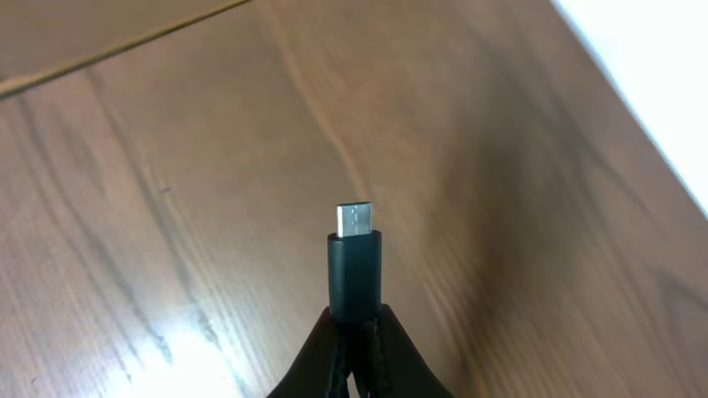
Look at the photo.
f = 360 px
Of the surface at (371, 98) and the surface at (167, 262), the lower depth value goes to the surface at (167, 262).
Of the surface at (388, 34) and the surface at (79, 245), the lower depth value goes to the surface at (79, 245).
The distance from the camera to the surface at (474, 222) is 0.385 metres.
